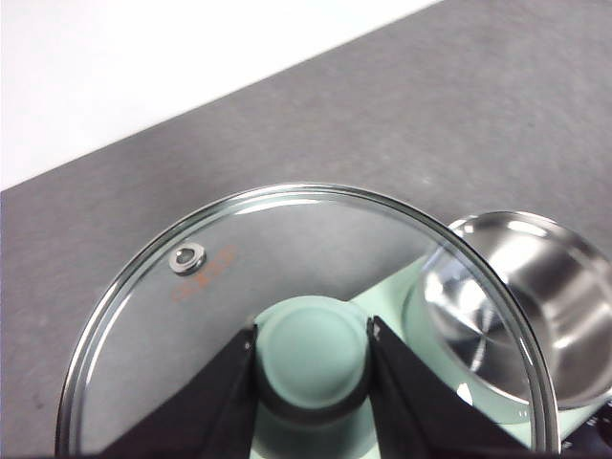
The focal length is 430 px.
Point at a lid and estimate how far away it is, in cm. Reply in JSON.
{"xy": [340, 253], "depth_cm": 17.8}
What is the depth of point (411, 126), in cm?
60.5
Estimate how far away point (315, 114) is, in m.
0.619
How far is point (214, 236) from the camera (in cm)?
16.9
